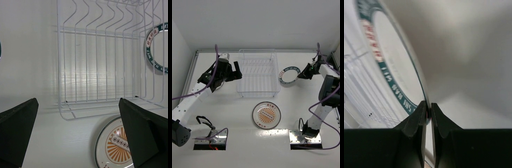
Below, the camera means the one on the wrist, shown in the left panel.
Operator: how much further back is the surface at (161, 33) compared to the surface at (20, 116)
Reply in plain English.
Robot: The surface at (161, 33) is farther by 38.0 cm.
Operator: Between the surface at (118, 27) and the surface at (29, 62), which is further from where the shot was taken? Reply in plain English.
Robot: The farther one is the surface at (118, 27).
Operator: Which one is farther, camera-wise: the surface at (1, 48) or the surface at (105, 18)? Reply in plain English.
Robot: It's the surface at (105, 18).
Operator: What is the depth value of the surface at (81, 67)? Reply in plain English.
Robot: About 39.2 cm.
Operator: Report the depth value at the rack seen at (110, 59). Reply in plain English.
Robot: 42.2 cm or so.
